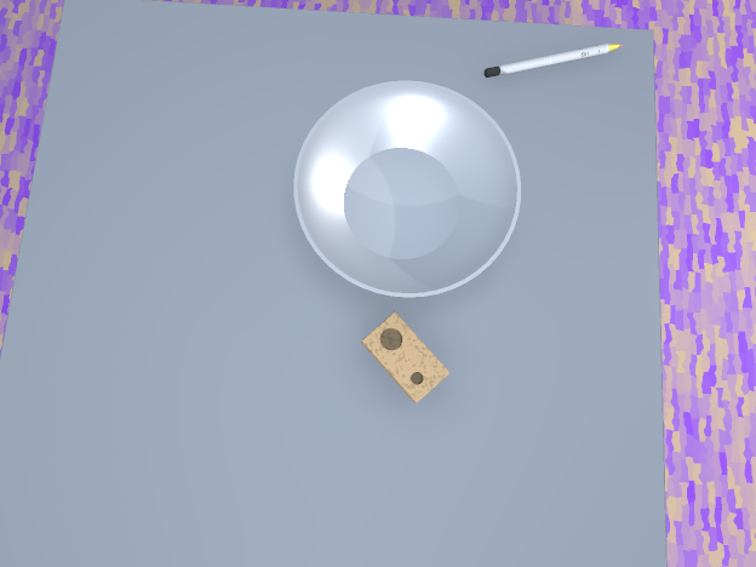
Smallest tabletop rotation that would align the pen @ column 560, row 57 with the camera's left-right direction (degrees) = 13°
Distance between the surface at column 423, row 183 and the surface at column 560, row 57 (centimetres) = 16.5 cm
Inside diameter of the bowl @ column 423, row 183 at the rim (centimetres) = 16.4 cm
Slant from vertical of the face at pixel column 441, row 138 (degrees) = 50°
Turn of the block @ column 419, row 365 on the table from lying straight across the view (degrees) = 48°
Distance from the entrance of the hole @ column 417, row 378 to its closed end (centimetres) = 1.2 cm
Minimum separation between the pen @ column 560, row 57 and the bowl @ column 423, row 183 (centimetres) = 6.3 cm
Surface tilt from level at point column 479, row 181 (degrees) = 41°
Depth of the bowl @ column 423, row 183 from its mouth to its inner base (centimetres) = 3.9 cm
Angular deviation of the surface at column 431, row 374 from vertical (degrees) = 90°
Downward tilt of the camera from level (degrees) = 79°
